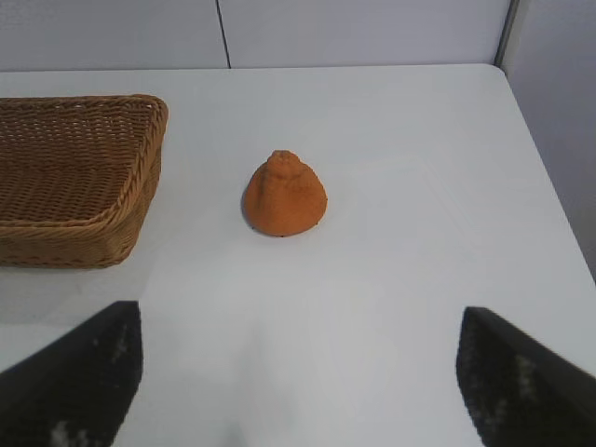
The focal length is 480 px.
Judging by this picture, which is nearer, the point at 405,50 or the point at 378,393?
the point at 378,393

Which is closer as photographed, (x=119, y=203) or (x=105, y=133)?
(x=119, y=203)

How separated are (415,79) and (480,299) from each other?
14.60 inches

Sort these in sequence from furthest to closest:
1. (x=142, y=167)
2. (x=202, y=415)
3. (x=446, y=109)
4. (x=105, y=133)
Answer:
1. (x=446, y=109)
2. (x=105, y=133)
3. (x=142, y=167)
4. (x=202, y=415)

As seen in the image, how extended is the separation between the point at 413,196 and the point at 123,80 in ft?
1.525

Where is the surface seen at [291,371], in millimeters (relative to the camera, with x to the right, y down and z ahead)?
(-7, 122, 370)

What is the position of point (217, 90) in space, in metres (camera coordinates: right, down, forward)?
(-0.118, -0.172, 0.672)

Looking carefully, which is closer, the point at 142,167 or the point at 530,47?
the point at 142,167

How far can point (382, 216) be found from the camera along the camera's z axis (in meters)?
0.484

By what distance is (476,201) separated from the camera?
0.495 meters

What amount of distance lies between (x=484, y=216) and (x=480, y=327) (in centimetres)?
39.7

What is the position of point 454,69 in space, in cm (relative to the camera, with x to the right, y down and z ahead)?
(21.9, -20.6, 68.8)

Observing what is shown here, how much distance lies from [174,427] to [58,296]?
17.2 centimetres

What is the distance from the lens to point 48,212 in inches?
19.52

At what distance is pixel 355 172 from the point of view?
1.759 feet

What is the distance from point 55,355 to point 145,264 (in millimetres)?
378

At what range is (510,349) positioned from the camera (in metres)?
0.097

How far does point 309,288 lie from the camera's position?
0.424 m

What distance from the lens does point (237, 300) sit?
1.374 ft

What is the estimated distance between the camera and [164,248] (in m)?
0.466

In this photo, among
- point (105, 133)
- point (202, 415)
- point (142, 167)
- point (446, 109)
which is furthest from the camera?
point (446, 109)

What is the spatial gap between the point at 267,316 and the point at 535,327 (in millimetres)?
217

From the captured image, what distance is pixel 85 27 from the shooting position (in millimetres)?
692
